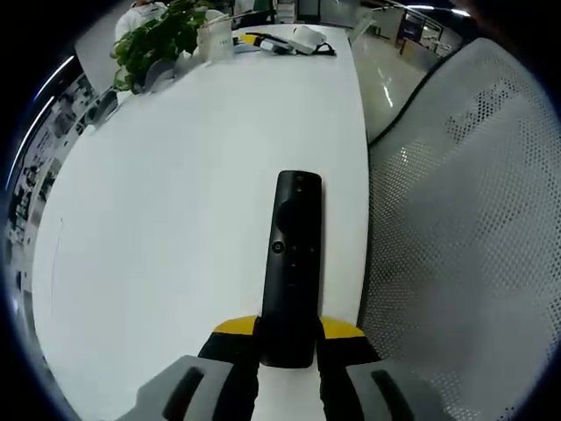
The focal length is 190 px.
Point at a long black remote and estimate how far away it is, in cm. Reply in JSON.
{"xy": [289, 320], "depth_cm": 10.3}
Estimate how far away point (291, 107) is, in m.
0.21
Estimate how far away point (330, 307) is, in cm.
12.2
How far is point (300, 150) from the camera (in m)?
0.18
